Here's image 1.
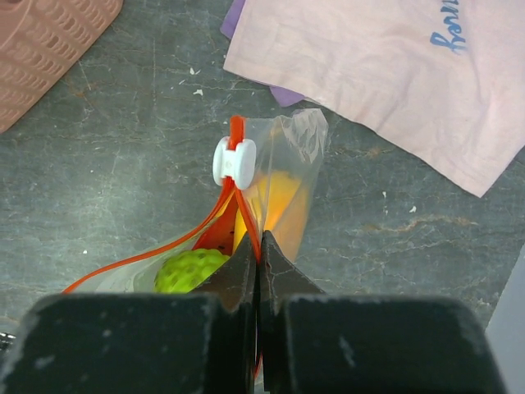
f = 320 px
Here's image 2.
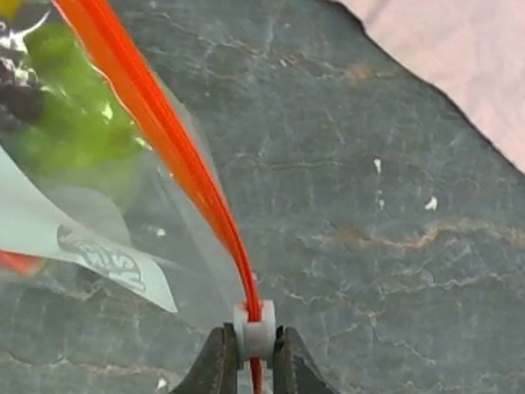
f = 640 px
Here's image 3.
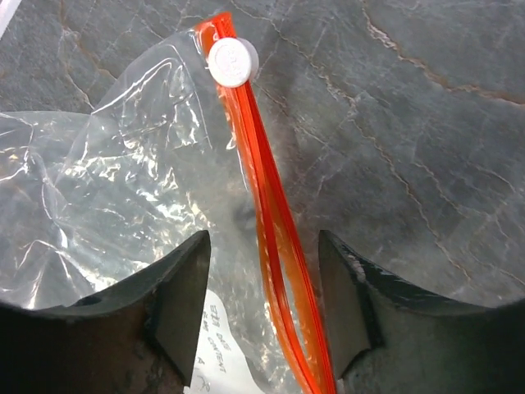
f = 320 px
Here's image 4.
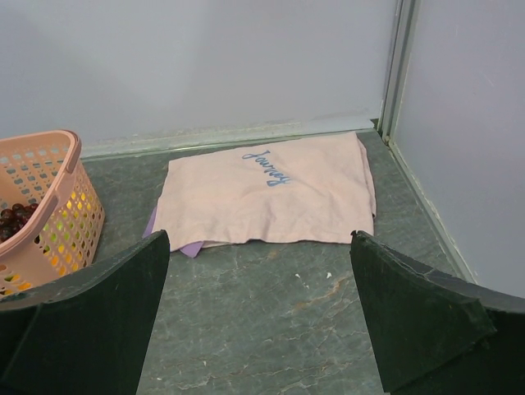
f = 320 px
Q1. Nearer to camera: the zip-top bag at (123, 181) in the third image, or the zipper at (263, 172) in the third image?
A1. zipper

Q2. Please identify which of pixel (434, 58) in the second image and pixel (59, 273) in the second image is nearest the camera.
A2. pixel (59, 273) in the second image

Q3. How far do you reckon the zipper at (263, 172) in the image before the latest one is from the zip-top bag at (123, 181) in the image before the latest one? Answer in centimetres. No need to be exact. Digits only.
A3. 10

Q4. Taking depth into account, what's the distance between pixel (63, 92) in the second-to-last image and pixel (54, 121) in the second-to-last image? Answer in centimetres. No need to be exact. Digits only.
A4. 2

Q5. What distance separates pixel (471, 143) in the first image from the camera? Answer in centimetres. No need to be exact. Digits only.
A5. 42

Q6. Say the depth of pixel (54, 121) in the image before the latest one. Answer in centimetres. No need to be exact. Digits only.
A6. 18

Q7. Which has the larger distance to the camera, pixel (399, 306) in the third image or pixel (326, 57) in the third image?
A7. pixel (326, 57) in the third image

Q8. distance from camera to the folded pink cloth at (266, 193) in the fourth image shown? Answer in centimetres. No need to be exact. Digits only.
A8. 60

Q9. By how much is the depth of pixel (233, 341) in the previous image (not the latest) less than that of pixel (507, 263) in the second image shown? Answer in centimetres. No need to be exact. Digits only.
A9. 26

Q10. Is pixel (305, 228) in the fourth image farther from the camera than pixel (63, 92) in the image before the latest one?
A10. Yes

